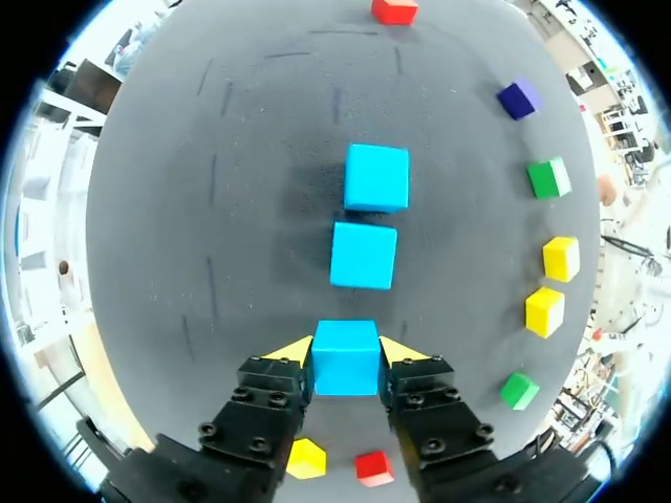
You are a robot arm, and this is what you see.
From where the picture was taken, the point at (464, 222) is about 13.5 centimeters away.
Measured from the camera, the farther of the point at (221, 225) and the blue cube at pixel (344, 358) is the point at (221, 225).
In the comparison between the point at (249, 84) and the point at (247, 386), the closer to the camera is the point at (247, 386).
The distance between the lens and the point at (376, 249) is 10.4 centimeters.
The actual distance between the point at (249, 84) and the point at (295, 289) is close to 15.8 centimeters.
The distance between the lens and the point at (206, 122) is 11.9 centimeters.
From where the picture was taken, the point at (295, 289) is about 13.4 centimeters away.
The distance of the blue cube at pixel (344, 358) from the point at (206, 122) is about 18.3 centimeters.
